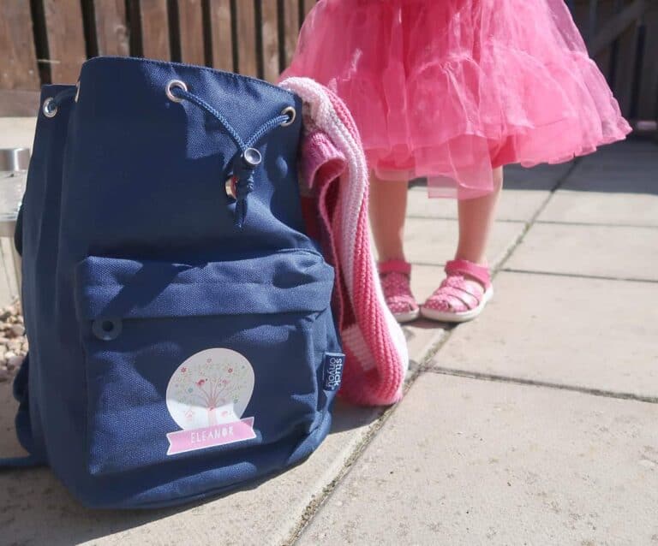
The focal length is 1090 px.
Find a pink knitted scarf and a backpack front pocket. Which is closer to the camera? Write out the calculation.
Pink knitted scarf: pixel (347, 245), depth ≈ 108.5 cm
Backpack front pocket: pixel (201, 355), depth ≈ 98.4 cm
Compare the depths: 98.4 < 108.5
Closer to the camera: backpack front pocket
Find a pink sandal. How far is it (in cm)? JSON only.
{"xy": [459, 293], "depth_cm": 135.8}
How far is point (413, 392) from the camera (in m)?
1.172
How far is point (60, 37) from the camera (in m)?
1.557
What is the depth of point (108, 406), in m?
0.954
